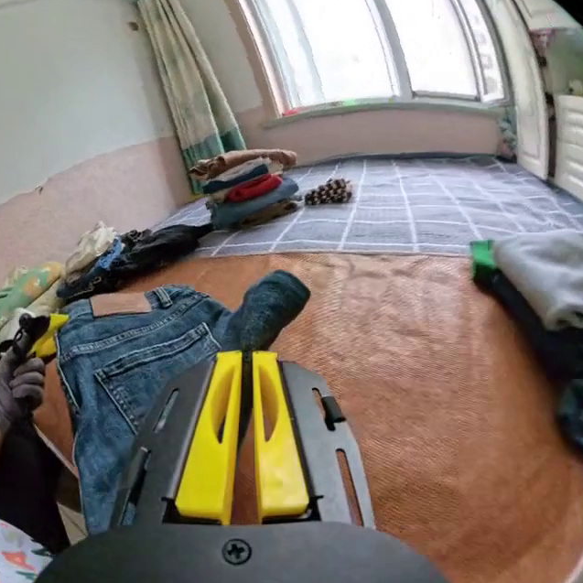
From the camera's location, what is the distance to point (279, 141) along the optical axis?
111.51 inches

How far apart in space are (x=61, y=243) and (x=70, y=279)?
2.948ft

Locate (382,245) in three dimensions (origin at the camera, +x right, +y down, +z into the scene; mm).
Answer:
(361, -193, 1026)

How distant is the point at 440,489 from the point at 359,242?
926 millimetres

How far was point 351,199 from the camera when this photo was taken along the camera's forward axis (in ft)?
5.142

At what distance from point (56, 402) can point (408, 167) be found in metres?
2.809

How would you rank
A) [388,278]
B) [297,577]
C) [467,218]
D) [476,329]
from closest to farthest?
[297,577], [476,329], [388,278], [467,218]

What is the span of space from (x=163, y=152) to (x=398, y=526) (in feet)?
11.371

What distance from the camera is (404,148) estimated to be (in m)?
2.500

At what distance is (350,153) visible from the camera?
2707 mm

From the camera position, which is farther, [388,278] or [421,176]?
[421,176]

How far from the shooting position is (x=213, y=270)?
42.94 inches

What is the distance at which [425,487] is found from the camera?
31.7cm

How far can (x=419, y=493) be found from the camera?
0.311 m

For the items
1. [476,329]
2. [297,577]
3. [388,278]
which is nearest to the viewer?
[297,577]

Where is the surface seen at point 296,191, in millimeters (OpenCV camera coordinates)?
(42, -602, 1545)

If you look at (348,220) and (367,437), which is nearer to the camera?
(367,437)

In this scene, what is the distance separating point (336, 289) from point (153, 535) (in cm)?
79.7

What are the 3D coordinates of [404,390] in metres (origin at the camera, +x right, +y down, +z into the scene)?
(0.239, 0.189, 0.480)

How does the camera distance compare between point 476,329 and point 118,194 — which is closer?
point 476,329

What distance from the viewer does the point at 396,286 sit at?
2.547ft

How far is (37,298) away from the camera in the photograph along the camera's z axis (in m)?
1.112

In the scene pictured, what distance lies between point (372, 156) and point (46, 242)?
10.262 ft
